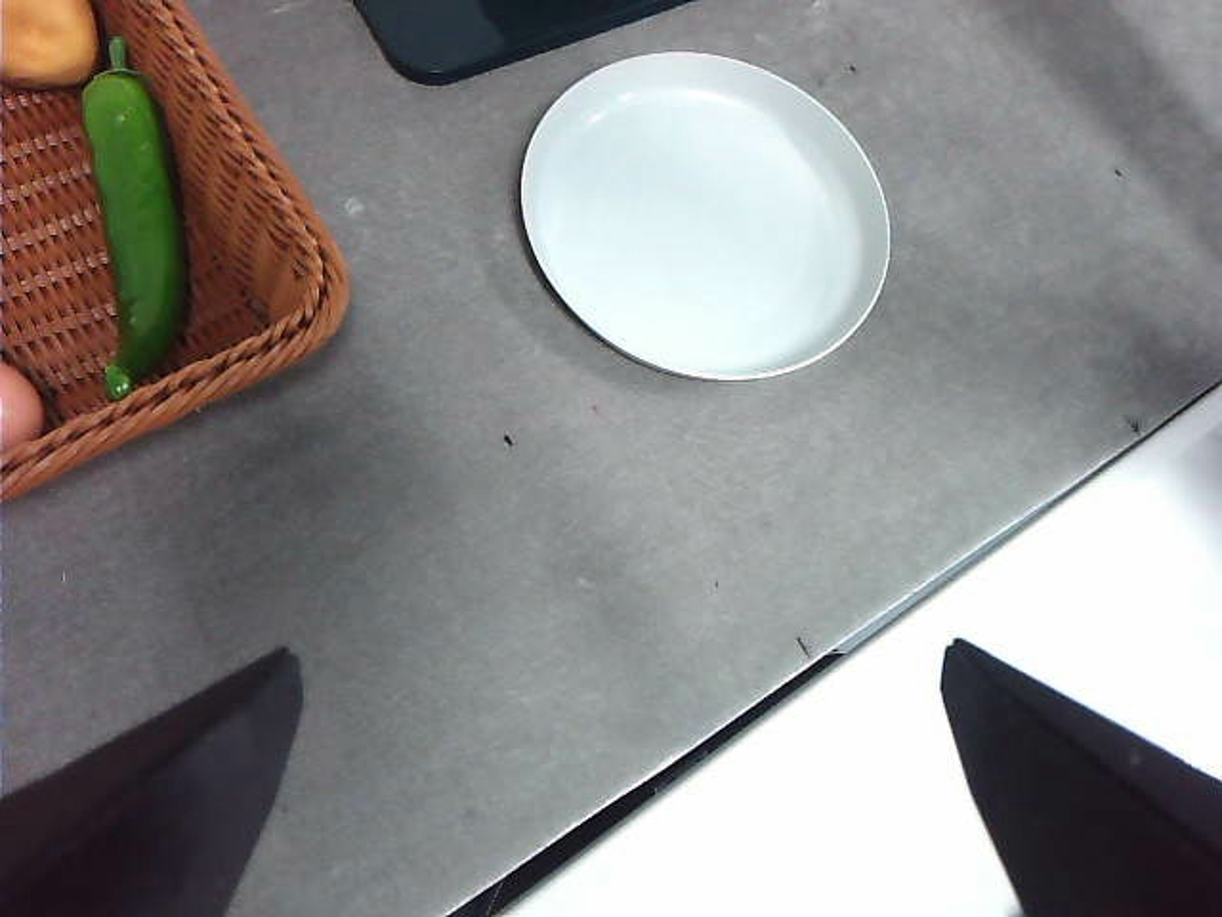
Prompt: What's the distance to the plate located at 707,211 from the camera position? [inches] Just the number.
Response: 17.5

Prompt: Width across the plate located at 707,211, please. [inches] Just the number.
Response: 7.4

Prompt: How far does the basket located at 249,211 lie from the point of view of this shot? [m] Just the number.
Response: 0.350

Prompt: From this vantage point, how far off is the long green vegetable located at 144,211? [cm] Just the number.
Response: 35.5

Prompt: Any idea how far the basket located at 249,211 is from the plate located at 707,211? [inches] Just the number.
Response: 8.5

